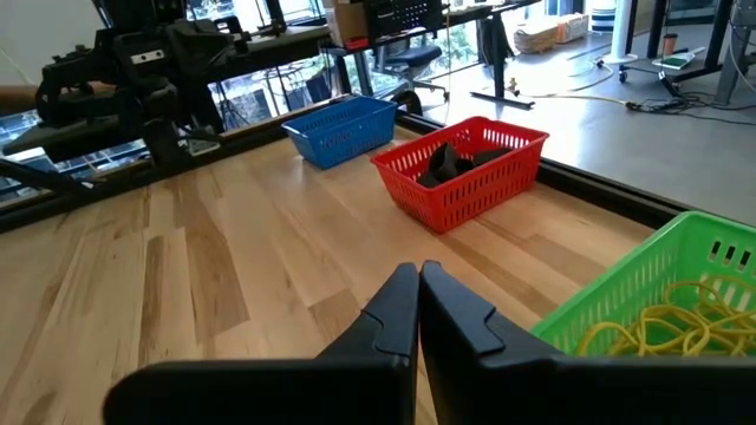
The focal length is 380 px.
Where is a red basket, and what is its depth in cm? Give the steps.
Pixel: (444, 206)
Edge pixels: (395, 200), (548, 134)
Size in pixels = sqrt((548 - 395)**2 + (200 - 134)**2) = 167 px
True size ~ 16.6 cm
Distance = focal length * true size / size in pixels = 380 * 16.6 / 167 = 37.8 cm
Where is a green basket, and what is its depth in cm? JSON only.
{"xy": [702, 247], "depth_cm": 23.5}
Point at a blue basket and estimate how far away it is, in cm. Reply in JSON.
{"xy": [345, 129], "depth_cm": 53.5}
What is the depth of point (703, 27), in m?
3.54
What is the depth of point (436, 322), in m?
0.08
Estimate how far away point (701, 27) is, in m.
3.55
